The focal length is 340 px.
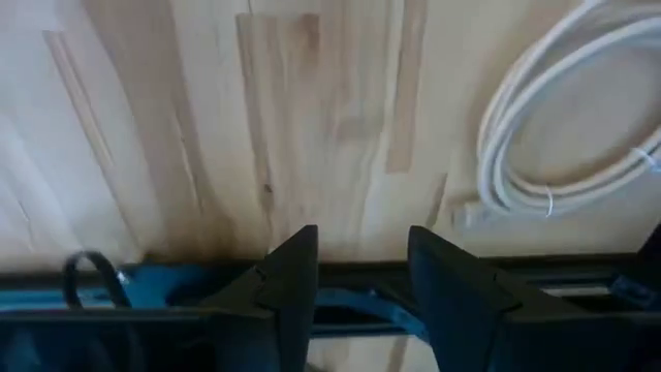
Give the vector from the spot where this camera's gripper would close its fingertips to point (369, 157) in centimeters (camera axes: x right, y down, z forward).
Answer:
(1.4, -4.0, 11.2)

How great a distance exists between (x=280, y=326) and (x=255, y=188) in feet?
0.571

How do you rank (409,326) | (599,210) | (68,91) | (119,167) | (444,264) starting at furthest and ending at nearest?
(599,210), (409,326), (119,167), (68,91), (444,264)

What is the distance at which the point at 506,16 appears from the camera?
18.3cm

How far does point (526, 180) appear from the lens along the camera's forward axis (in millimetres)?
240

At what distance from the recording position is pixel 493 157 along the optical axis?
0.720 ft

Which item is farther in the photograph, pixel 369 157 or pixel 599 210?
pixel 599 210

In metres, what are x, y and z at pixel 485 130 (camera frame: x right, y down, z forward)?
(0.099, -0.038, 0.216)

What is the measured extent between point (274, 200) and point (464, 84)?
0.144m

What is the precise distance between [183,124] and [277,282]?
0.165 m

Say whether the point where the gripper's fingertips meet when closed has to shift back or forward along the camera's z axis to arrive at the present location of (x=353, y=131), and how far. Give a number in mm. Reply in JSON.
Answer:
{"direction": "forward", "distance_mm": 102}

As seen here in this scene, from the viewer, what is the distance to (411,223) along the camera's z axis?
252mm

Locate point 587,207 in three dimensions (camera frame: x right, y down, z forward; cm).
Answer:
(19.8, 1.4, 25.8)

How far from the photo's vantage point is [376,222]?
25.0 centimetres

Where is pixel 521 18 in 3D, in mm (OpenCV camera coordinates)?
(105, -95, 185)

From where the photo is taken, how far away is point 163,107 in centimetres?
19.5

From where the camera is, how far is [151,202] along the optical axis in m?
0.226

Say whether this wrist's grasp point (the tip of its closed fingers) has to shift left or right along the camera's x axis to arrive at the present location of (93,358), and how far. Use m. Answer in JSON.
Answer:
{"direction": "left", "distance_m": 0.035}

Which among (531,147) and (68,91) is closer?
(68,91)

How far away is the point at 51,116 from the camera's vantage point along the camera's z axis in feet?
0.629

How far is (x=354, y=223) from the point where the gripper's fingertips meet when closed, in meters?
0.139

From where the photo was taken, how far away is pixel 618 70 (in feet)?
0.669

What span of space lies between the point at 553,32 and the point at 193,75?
206 millimetres

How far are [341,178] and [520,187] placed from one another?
130 millimetres

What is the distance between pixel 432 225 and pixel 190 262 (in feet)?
0.608

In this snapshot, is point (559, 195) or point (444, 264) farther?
point (559, 195)

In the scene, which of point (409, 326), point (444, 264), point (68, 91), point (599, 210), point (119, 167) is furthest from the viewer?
point (599, 210)
